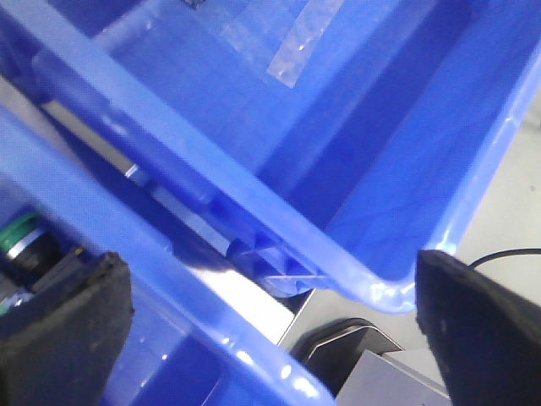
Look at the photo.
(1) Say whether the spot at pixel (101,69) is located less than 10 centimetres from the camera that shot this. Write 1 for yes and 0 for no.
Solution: 0
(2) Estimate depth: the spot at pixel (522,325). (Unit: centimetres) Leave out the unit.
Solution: 6.9
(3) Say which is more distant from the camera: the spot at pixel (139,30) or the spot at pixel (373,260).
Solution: spot at pixel (139,30)
